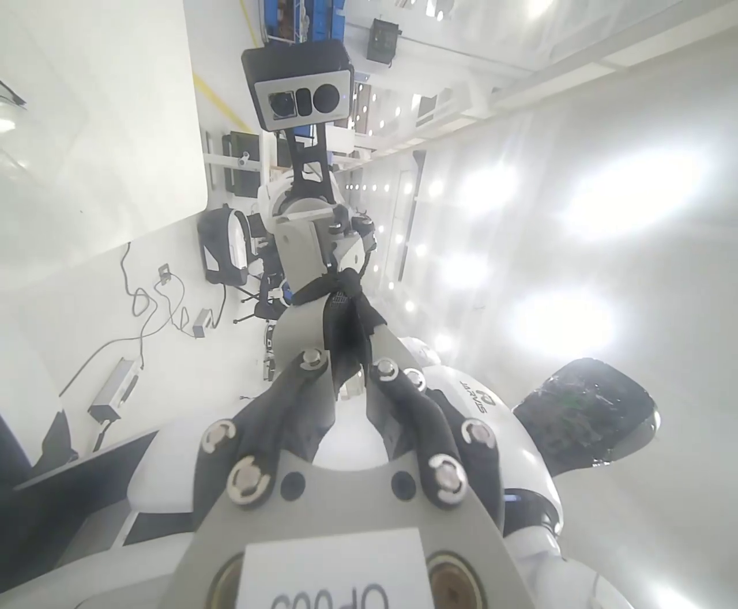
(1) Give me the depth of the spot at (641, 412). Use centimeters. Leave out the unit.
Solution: 45.6
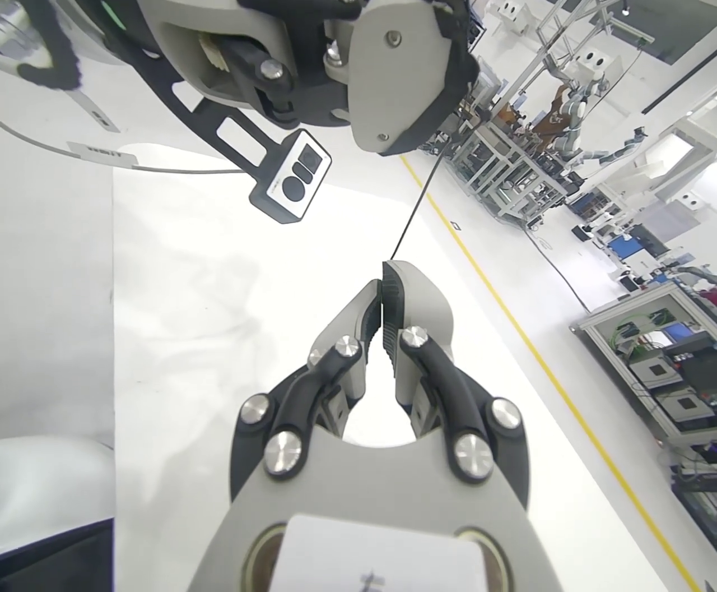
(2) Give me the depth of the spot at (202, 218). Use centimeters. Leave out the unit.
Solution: 31.5
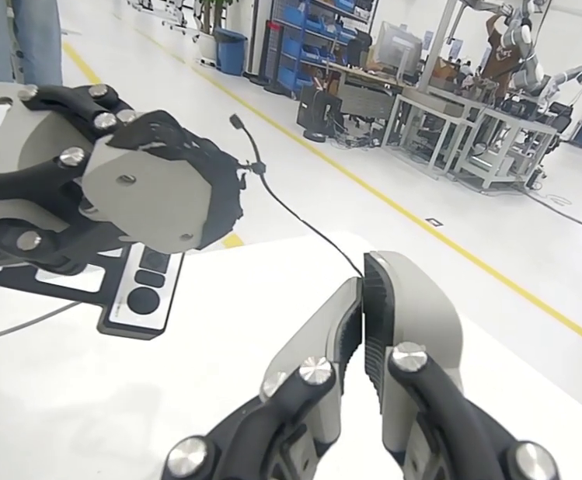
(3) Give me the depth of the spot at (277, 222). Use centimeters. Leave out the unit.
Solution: 214.1
